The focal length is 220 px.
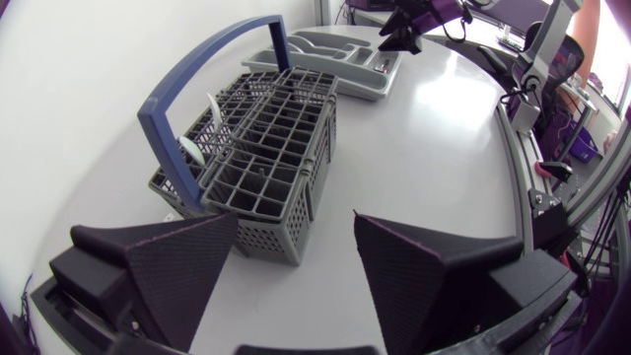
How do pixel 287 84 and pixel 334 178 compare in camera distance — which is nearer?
pixel 287 84

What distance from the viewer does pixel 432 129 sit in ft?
1.21

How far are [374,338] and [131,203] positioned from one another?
42.7 cm

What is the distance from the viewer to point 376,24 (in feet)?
3.46

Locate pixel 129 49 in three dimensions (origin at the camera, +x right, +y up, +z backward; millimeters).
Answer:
(-478, 300, -407)

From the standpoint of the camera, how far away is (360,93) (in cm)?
42.9

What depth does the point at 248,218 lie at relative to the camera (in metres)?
0.15

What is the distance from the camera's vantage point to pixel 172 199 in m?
0.17

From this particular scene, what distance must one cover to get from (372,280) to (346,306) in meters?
0.16

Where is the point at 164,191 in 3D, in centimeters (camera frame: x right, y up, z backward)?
(-12.7, -2.8, -17.0)

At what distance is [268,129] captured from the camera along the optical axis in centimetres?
20.0

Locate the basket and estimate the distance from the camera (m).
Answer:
(266, 148), 0.189 m

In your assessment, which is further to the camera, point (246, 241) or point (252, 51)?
point (252, 51)

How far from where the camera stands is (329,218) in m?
0.28

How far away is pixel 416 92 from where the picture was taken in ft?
1.50

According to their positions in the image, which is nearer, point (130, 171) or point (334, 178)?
point (334, 178)

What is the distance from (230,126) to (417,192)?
257mm

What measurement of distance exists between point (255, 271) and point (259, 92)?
219 millimetres
